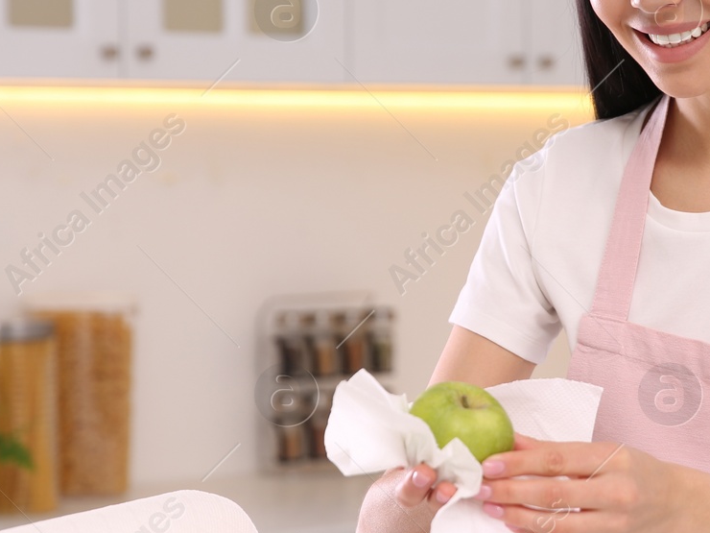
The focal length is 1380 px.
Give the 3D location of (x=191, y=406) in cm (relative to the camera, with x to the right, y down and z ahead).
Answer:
(-31, 27, 269)

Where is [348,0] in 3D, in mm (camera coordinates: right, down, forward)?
(-11, -465, 2414)

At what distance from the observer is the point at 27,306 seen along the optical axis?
8.17ft

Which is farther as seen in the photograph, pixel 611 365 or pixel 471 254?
pixel 471 254

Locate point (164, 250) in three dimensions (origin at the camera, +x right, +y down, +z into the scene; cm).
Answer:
(-36, -3, 265)

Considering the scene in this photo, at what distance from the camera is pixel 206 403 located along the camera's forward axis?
8.85 ft

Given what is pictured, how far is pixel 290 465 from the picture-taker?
8.85 ft

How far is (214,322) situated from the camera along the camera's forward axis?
2697mm

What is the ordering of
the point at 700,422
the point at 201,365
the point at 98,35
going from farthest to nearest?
the point at 201,365
the point at 98,35
the point at 700,422

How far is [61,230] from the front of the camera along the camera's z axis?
2553 mm

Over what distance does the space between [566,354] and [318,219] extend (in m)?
0.65

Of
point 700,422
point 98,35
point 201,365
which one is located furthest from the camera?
point 201,365

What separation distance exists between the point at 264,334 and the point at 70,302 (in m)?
0.39

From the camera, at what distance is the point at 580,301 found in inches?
49.2

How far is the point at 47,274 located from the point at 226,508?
5.57 ft

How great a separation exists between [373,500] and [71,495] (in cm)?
146

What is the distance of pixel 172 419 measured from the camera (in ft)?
8.77

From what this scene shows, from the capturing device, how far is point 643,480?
2.99 feet

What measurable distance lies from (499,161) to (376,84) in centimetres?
52

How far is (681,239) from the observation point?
3.99 feet

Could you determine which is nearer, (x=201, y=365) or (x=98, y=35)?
(x=98, y=35)

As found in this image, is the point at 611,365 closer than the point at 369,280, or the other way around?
the point at 611,365

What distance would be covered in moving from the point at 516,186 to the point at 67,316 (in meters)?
1.34
